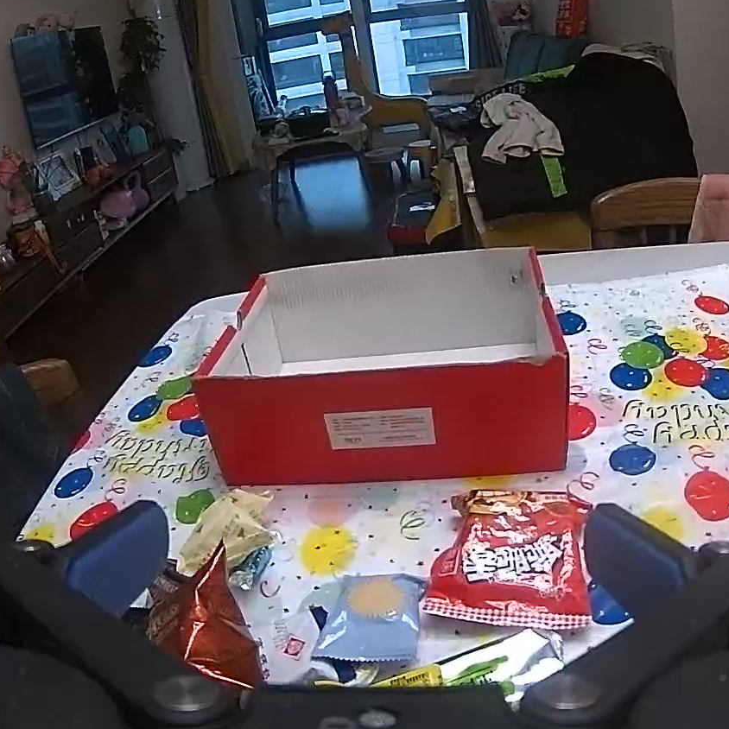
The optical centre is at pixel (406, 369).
Along the camera axes (x forward, y right, z down), how far is the small candy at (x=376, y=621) from the camera in each direction? Give signed values in mm.
362, -3, 156

